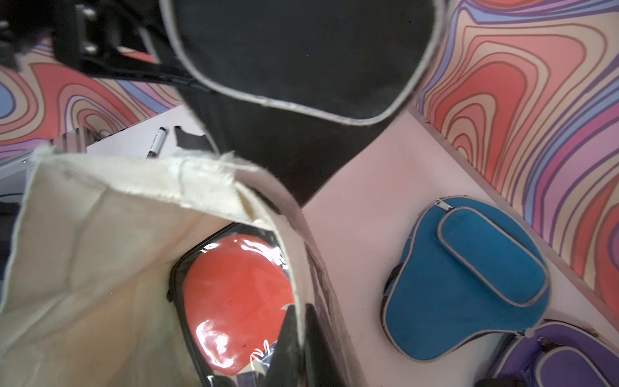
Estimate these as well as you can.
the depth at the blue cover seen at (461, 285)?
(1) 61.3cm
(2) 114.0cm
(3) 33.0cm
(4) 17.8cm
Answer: (3)
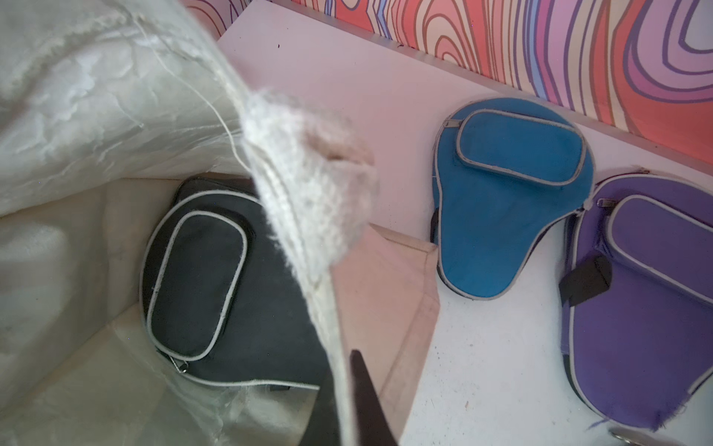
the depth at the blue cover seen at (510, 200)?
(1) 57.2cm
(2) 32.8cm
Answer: (2)
